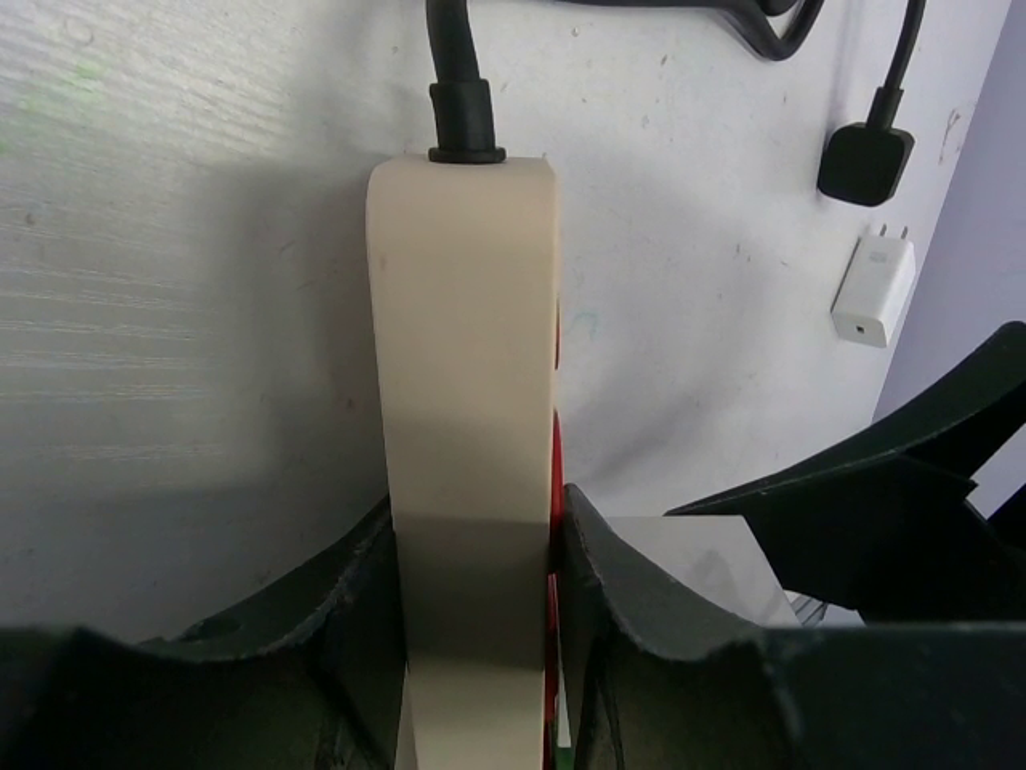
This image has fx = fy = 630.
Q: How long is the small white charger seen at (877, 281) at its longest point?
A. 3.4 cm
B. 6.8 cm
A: B.
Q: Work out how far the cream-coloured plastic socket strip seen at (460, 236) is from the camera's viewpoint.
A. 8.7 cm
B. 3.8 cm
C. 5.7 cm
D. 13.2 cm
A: A.
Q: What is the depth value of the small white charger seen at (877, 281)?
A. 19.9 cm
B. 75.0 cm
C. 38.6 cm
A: C.
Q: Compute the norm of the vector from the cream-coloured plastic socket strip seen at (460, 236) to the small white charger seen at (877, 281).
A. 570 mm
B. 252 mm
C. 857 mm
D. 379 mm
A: D.
